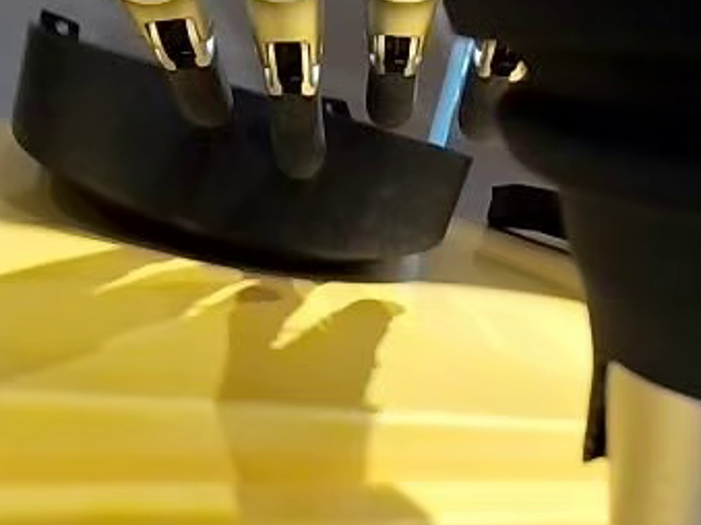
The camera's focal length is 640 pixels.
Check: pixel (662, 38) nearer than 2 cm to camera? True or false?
false

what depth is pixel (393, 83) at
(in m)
Close to 0.191 m.

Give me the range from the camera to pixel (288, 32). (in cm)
About 16.2 cm.

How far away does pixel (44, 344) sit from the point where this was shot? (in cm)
Looks like 10.4 cm.

